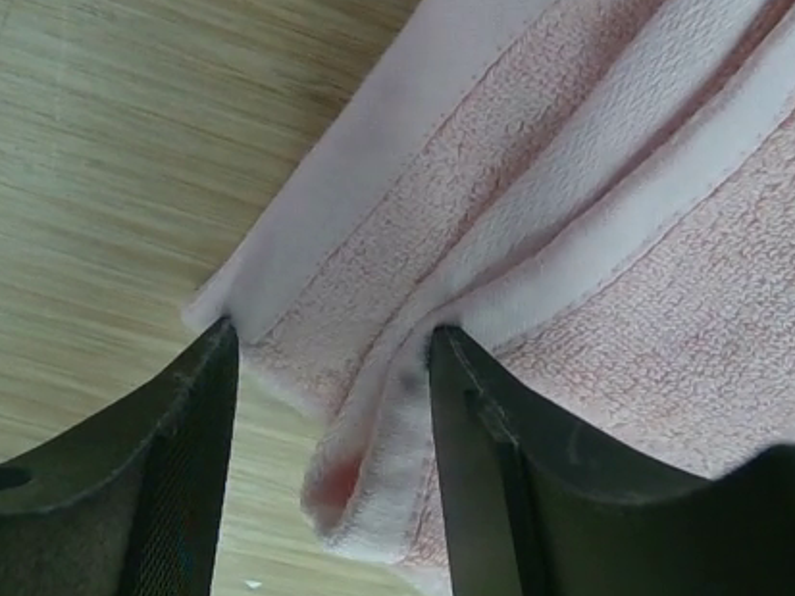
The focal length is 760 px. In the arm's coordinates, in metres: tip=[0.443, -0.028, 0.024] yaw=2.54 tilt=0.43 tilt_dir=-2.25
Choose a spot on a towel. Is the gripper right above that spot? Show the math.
Towel: pixel (701, 129)
Spot straight below the gripper: (338, 325)
Error right in the image ≈ 0.066 m
Error up in the image ≈ 0.042 m
Image right, in the arm's axes = (cos(yaw), sin(yaw)) = (cos(2.54), sin(2.54)) = (-0.824, 0.566)
Image up, in the arm's axes = (-sin(yaw), cos(yaw)) = (-0.566, -0.824)
Move = error right × image right + error up × image up = 0.066 × (-0.824, 0.566) + 0.042 × (-0.566, -0.824) = (-0.078, 0.003) m
Target = tip + move = (0.443, -0.028) + (-0.078, 0.003) = (0.365, -0.025) m
Length of the move = √((-0.078)² + 0.003²) = 0.078 m
Lined up (within 0.02 m)? 0.078 ≥ 0.02, so no
